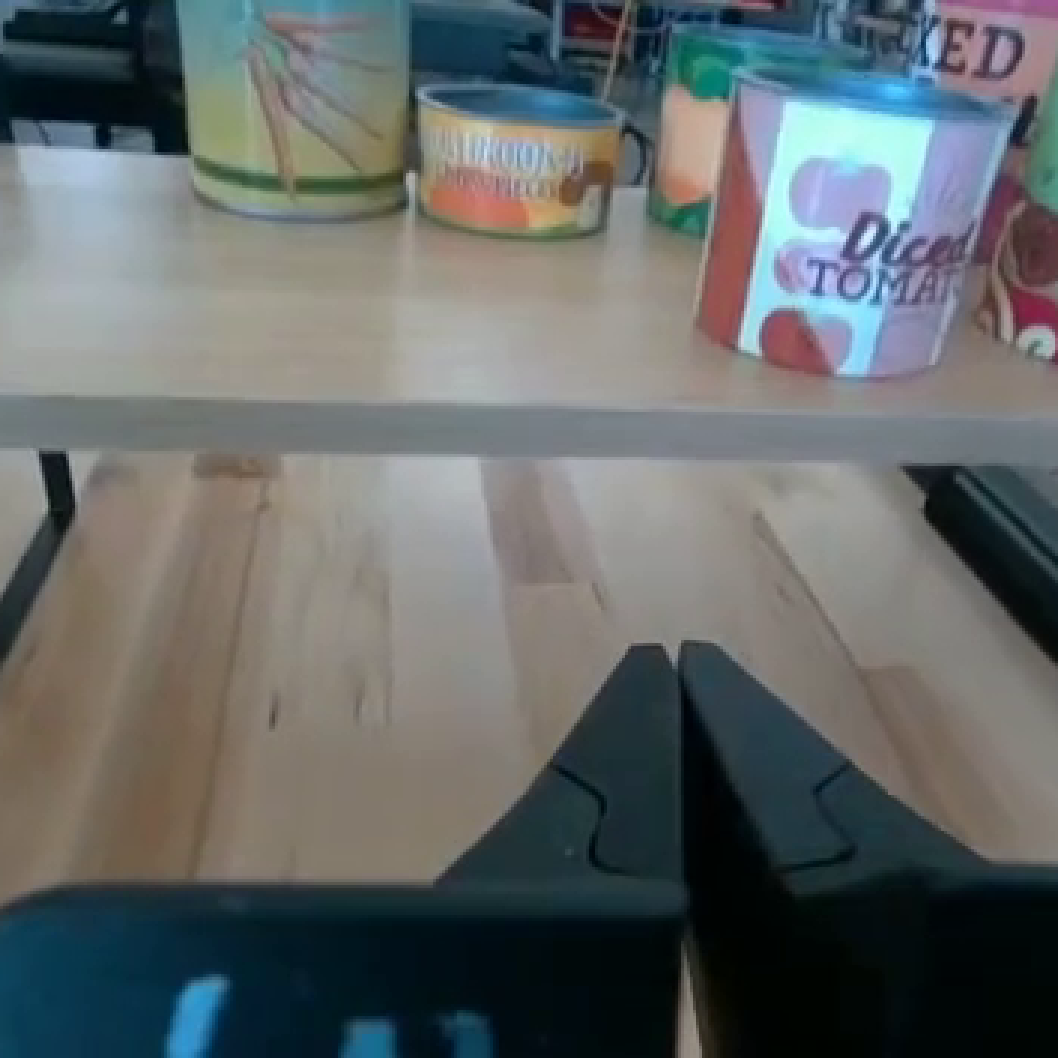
Would a gripper entering from the right border of the photo reach the green grey-topped tin at pixel column 709, row 52 sooner than one entering from the left border?
Answer: yes
To shove the green grey-topped tin at pixel column 709, row 52 toward the middle of the image, which side of it do you press on, right or left?
Answer: right
